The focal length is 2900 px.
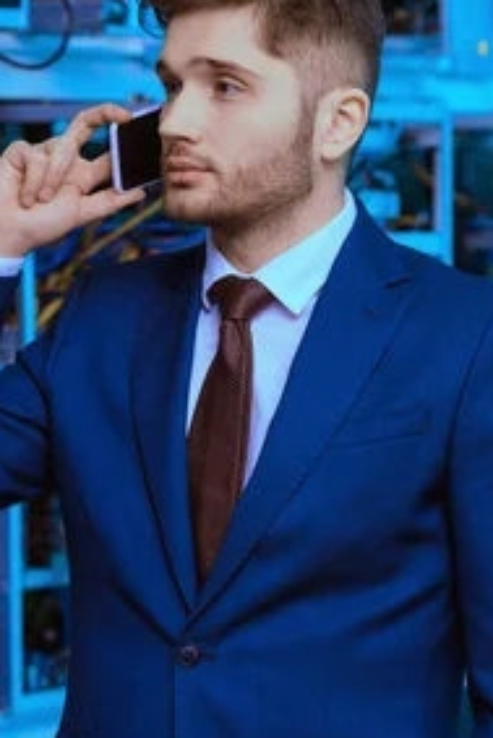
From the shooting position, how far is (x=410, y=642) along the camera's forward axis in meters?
2.46

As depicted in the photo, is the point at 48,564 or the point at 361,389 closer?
the point at 361,389

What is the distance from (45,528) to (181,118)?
2.19 metres

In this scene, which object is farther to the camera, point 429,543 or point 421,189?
point 421,189

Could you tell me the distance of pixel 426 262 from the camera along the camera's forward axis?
2.60 metres

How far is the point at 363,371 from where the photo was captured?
2.49 meters

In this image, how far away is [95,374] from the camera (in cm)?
264

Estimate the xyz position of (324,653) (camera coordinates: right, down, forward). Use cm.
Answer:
(7, 24, 244)

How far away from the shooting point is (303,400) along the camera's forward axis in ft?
8.15

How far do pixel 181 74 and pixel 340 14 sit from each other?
149 mm

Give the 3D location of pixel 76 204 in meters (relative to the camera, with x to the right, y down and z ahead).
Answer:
(-0.16, -0.15, 2.69)

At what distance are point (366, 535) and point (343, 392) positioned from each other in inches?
5.1

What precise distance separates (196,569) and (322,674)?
144 mm

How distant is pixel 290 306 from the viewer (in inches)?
100

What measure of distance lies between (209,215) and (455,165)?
9.31 ft

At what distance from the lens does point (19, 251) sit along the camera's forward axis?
103 inches

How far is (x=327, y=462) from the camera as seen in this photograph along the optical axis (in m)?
2.46

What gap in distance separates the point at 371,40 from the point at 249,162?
18cm

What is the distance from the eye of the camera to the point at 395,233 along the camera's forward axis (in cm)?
495

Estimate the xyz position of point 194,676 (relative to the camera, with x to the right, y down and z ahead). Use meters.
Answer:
(-0.04, 0.26, 2.45)
